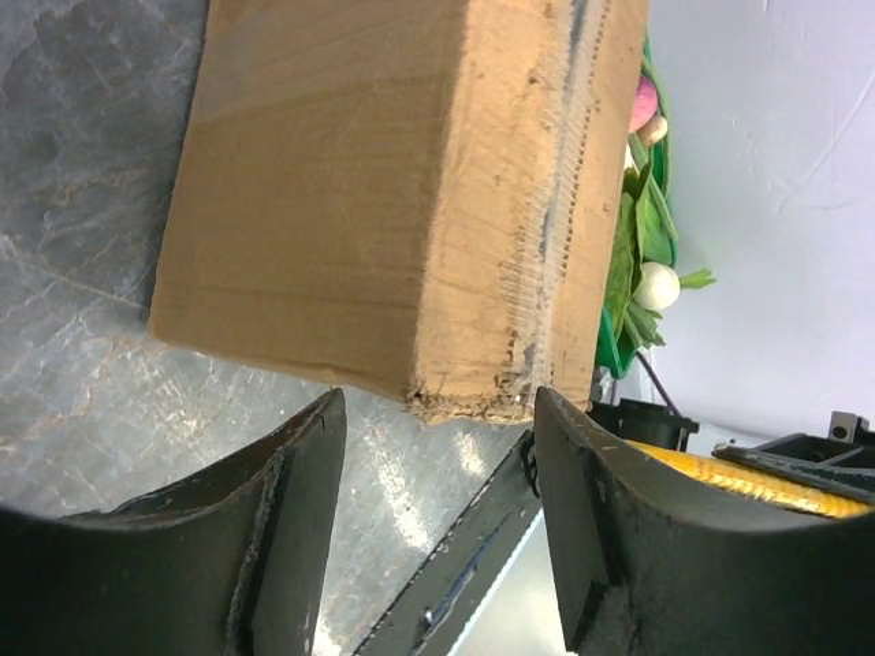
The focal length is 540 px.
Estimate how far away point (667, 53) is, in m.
0.658
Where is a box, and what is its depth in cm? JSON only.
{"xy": [390, 224], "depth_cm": 17.2}
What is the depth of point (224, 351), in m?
0.223
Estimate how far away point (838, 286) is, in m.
0.688
